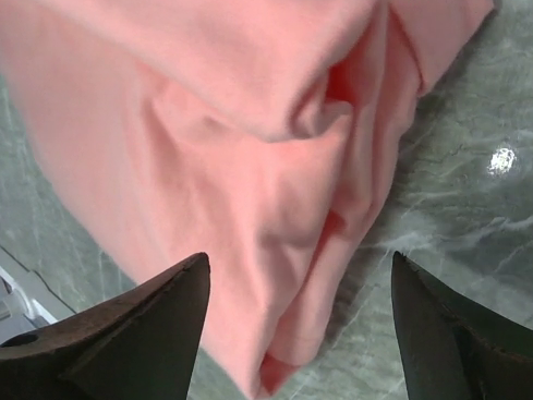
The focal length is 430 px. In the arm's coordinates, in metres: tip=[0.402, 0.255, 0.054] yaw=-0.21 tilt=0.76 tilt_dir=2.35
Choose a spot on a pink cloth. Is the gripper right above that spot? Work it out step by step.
Pink cloth: pixel (216, 100)
Going straight down, the gripper lands at: (315, 252)
Offset right in the image ≈ -0.010 m
Offset up in the image ≈ 0.058 m
Image right, in the arm's axes = (cos(yaw), sin(yaw)) = (cos(-0.21), sin(-0.21)) = (0.978, -0.208)
Image up, in the arm's axes = (-sin(yaw), cos(yaw)) = (0.208, 0.978)
Move = offset right × image right + offset up × image up = -0.010 × (0.978, -0.208) + 0.058 × (0.208, 0.978) = (0.002, 0.059) m
New position = tip + move = (0.402, 0.255) + (0.002, 0.059) = (0.404, 0.314) m
Length of the move = √(0.002² + 0.059²) = 0.059 m
Lined up (within 0.02 m)? 0.059 ≥ 0.02, so no
